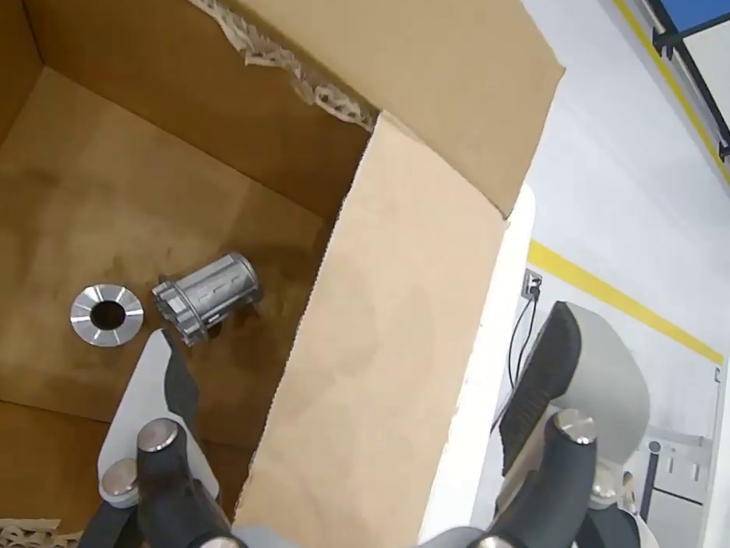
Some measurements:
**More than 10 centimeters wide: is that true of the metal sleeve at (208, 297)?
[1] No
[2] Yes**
[1]

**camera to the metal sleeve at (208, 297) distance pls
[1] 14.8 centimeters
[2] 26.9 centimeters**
[2]

